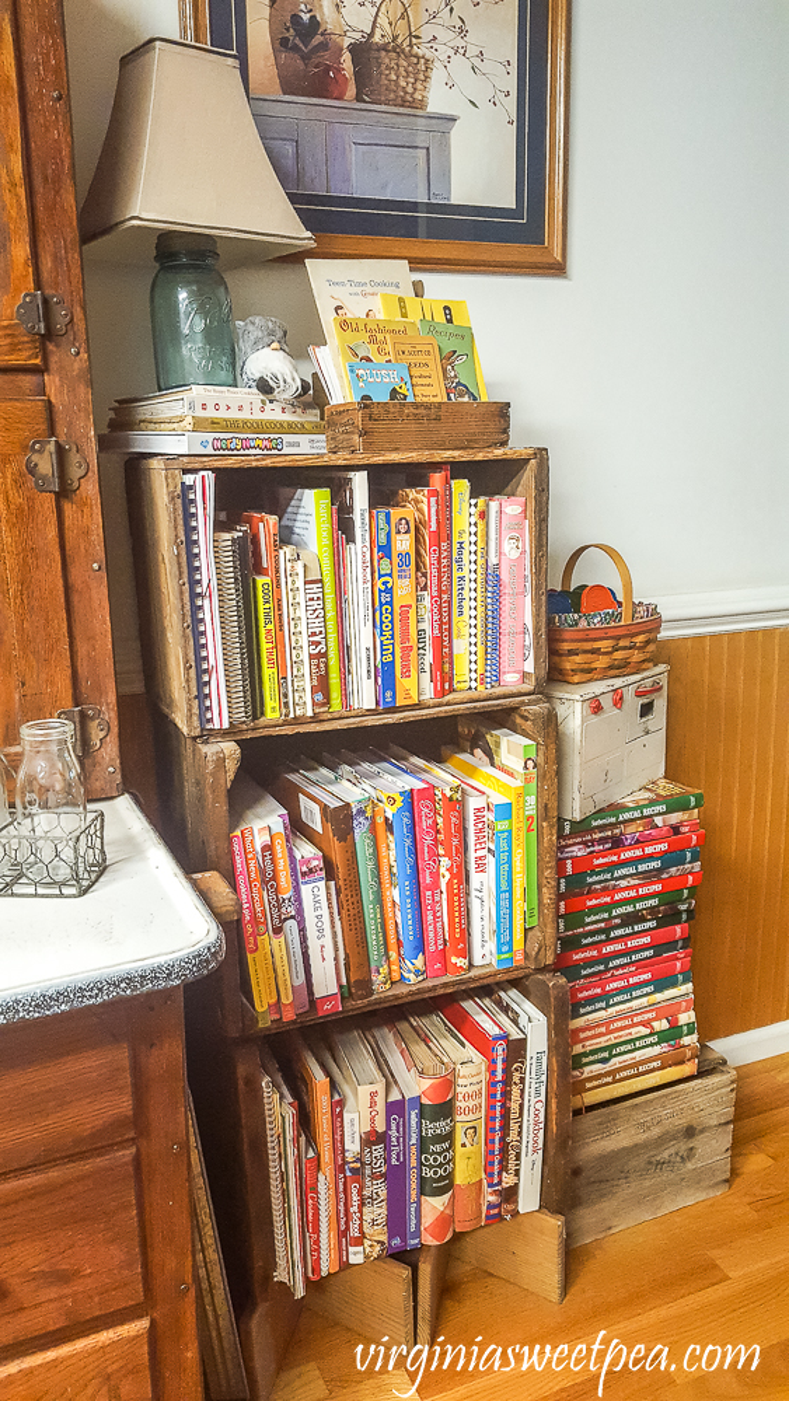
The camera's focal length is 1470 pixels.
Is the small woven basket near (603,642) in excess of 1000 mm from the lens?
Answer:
Yes.
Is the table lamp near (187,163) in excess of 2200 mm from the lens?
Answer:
No.
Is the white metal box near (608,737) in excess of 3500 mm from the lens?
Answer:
No.
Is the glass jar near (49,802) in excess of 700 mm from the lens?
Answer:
Yes.
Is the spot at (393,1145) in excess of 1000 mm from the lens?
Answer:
Yes.
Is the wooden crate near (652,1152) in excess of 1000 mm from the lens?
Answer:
Yes.
